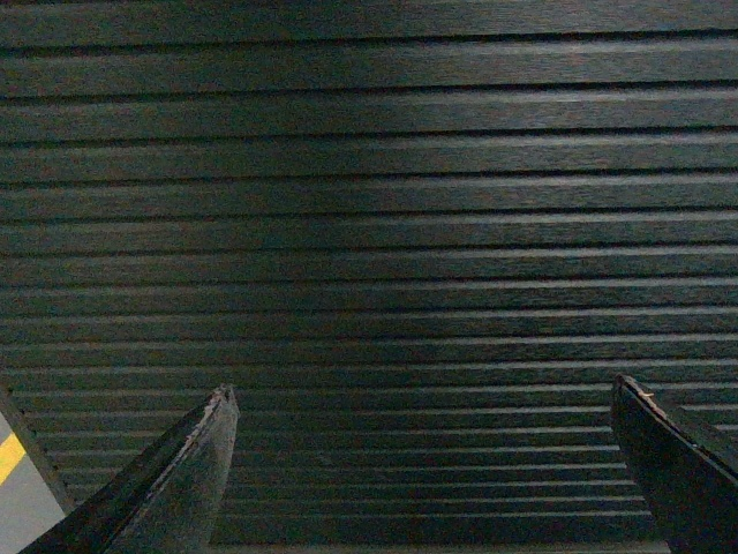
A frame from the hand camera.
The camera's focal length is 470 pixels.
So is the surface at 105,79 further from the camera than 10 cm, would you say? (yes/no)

Yes

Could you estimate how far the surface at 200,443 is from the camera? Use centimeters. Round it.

8 cm

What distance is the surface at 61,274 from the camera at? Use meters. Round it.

0.29 m

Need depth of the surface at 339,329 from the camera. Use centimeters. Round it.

31 cm

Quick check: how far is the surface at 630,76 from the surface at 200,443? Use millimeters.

258 mm

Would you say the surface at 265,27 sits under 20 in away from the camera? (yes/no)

Yes

